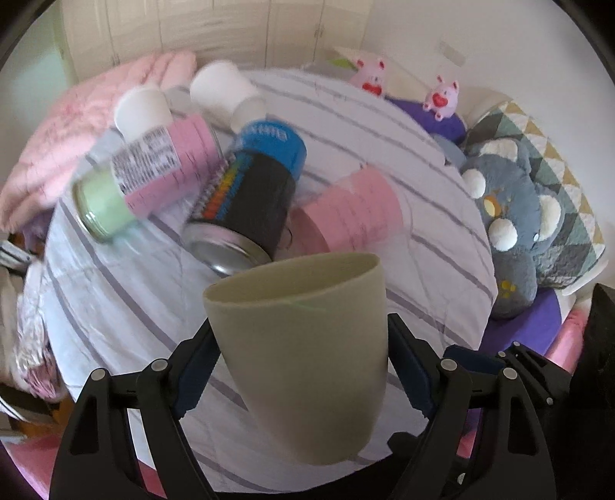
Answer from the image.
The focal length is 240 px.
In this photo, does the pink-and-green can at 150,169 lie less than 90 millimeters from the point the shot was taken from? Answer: no
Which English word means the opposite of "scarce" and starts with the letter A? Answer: Abundant
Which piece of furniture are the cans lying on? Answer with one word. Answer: Table
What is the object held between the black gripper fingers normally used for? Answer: Holding a drink
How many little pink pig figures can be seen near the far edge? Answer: There are two little pink pig figures.
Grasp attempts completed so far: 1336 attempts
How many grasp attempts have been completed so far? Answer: So far, 1336 attempts have been completed.
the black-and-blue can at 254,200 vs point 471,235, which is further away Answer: point 471,235
